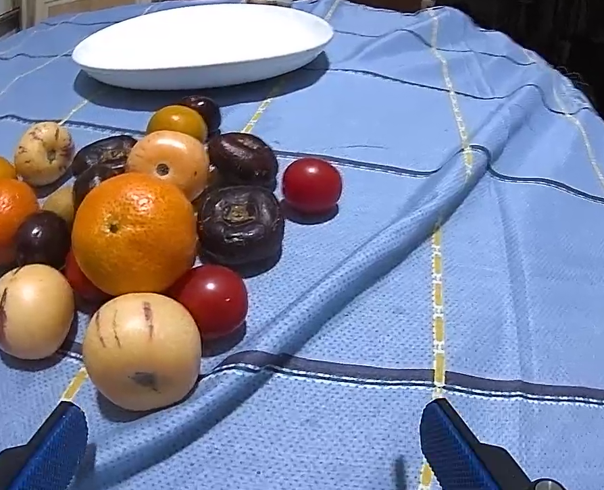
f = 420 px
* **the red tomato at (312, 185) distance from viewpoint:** 21.0 centimeters
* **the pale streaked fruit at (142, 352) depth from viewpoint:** 11.7 centimeters
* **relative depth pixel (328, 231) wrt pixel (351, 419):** 7.2 centimeters
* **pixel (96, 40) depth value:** 37.6 centimeters
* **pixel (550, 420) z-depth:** 14.2 centimeters
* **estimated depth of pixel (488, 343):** 16.8 centimeters
